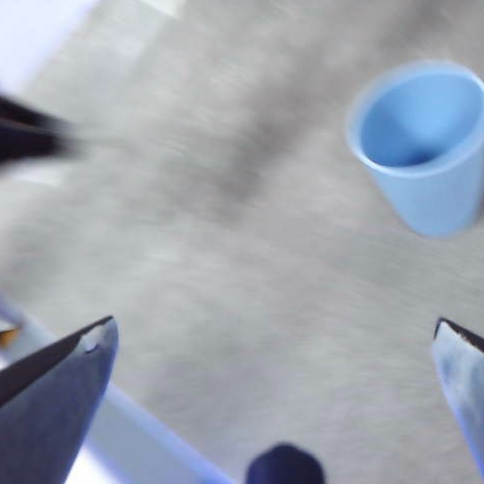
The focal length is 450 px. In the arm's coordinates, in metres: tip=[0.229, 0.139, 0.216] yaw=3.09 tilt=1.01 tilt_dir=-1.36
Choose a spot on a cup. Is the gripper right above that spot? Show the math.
Cup: pixel (418, 128)
Spot straight below the gripper: (393, 447)
Offset right in the image ≈ 0.056 m
Offset up in the image ≈ 0.198 m
Image right, in the arm's axes = (cos(yaw), sin(yaw)) = (cos(3.09), sin(3.09)) = (-0.999, 0.052)
Image up, in the arm's axes = (-sin(yaw), cos(yaw)) = (-0.052, -0.999)
Move = offset right × image right + offset up × image up = 0.056 × (-0.999, 0.052) + 0.198 × (-0.052, -0.999) = (-0.066, -0.195) m
Target = tip + move = (0.229, 0.139) + (-0.066, -0.195) = (0.163, -0.056) m
Length of the move = √((-0.066)² + (-0.195)²) = 0.206 m
Lined up (within 0.02 m)? 0.206 ≥ 0.02, so no
